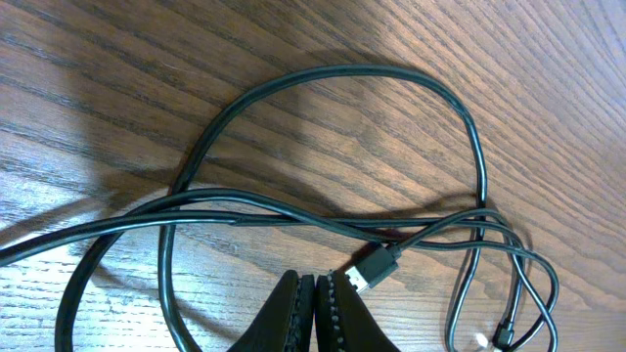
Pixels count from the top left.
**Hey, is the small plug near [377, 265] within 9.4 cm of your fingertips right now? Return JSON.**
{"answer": true}

